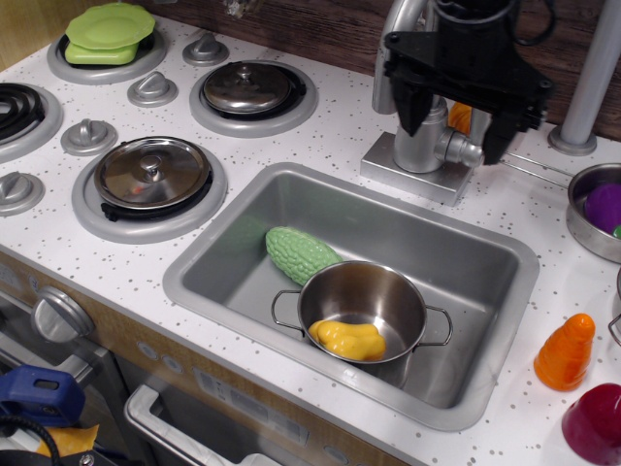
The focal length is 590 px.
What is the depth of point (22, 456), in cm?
27.0
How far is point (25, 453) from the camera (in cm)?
27.1
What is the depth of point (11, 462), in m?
0.27
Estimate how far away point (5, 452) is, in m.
0.27
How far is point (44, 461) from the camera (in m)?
0.27
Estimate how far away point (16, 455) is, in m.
0.27
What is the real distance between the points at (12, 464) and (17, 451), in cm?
0.6
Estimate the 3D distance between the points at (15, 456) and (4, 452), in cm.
0.6
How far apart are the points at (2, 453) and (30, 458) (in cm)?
1.4
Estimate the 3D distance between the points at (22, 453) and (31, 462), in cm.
0.7
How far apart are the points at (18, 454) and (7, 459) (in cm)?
0.5
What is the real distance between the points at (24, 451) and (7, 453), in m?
0.008
